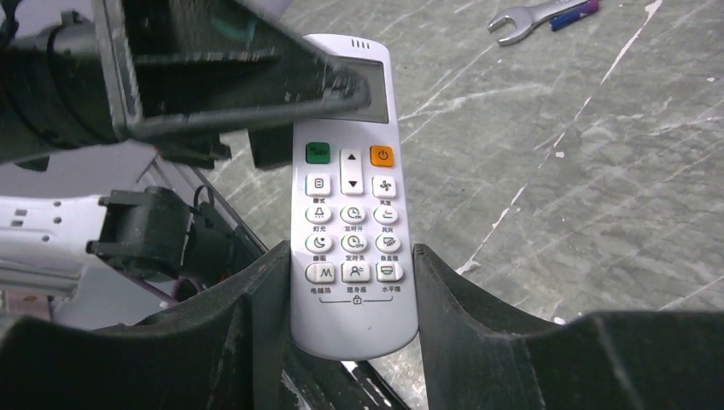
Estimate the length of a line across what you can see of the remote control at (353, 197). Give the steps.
True size ≈ 4.4 cm
Endpoints: (292, 197), (405, 197)
Size in the image = 405 - 292 = 113 px
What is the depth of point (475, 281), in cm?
32.4
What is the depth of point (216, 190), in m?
0.541
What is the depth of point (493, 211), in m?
0.338
